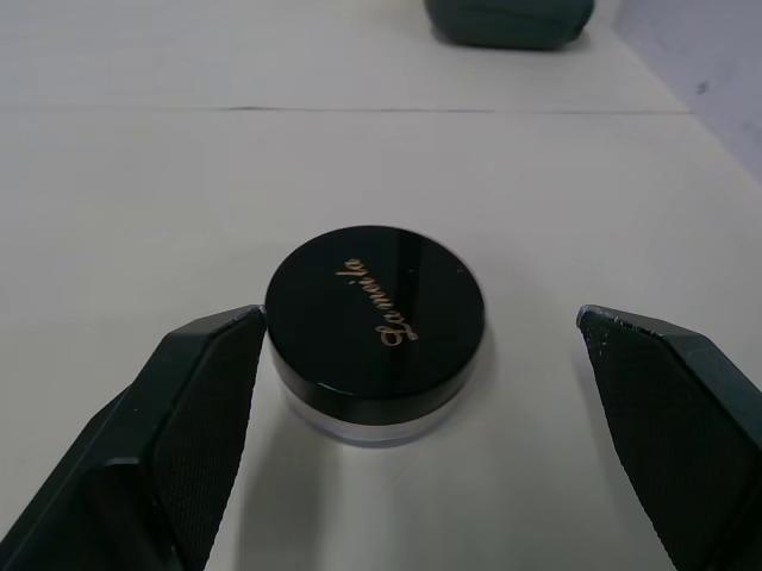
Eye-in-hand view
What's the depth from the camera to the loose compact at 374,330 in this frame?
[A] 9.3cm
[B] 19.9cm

[A]

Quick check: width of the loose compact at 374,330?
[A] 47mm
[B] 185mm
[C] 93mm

[A]

